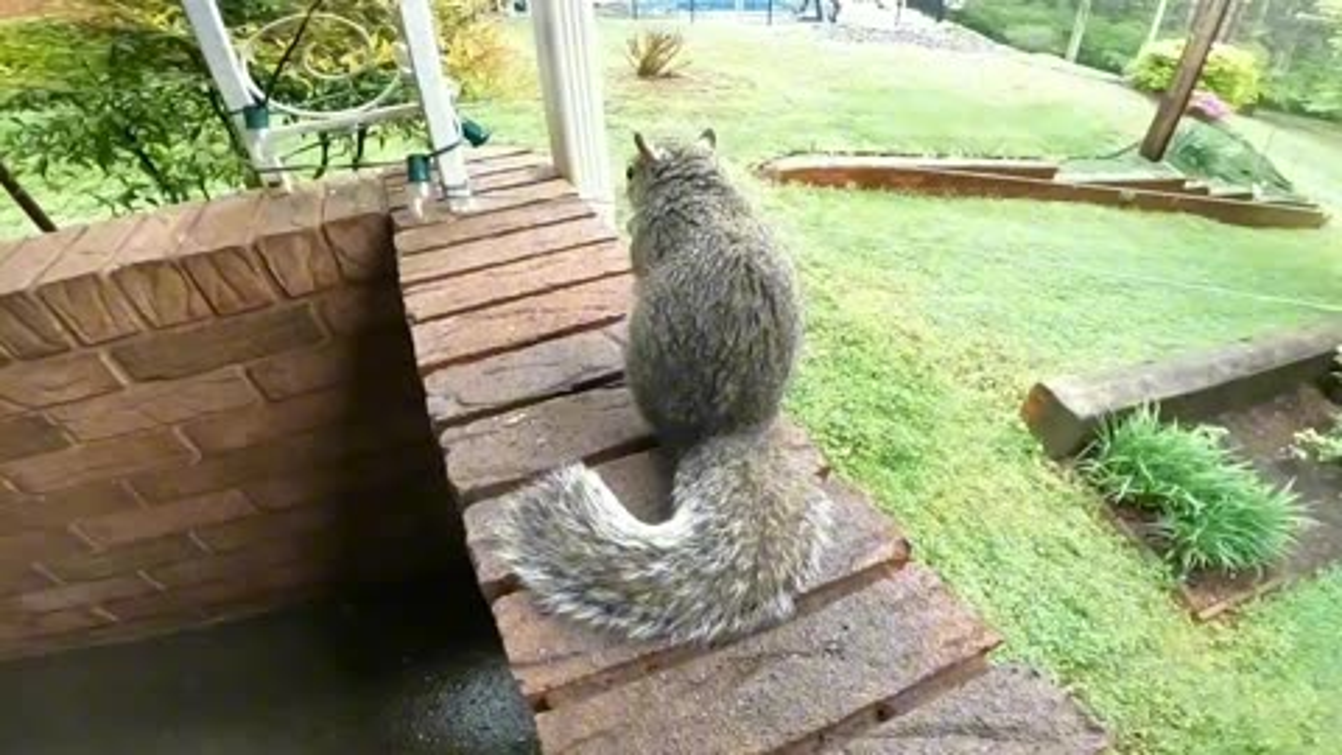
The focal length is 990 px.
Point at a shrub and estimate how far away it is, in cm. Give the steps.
Location: (1195, 493)
Edges: (1100, 437), (1287, 552)
Size in pixels = sqrt((1287 - 1100)^2 + (552 - 437)^2) = 220 px
Physical size: about 43.0 cm
Distance from the camera = focal length * physical size / size in pixels = 990 * 43.0 / 220 = 193.5 cm
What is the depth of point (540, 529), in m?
0.92
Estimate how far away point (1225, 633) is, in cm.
174.2
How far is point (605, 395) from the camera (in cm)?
114.2
